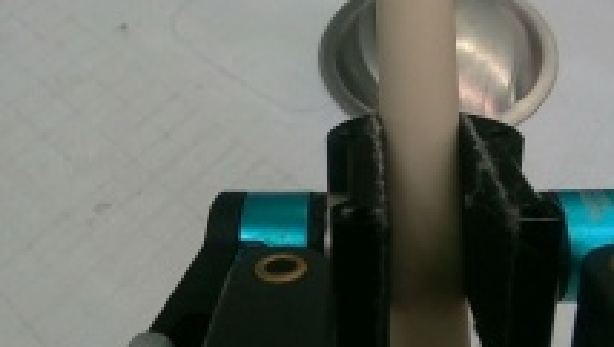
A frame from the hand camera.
Need depth of the spot at column 248, row 147 from the camera. In centimetres, please. Tell me briefly.
Around 36.2 cm.

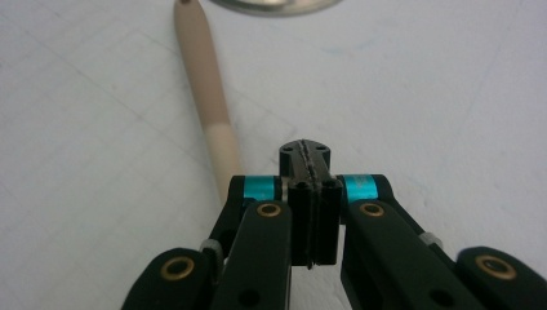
Need depth of the spot at column 85, row 140 from the camera. In centimetres, please. Tell me briefly.
Around 15.5 cm.

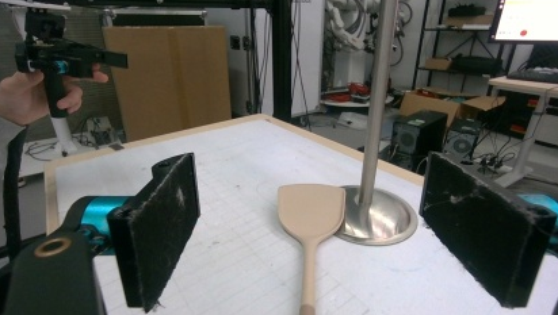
Need depth of the spot at column 413, row 54 from the camera. In centimetres, please. Tell me briefly.
Around 328.3 cm.

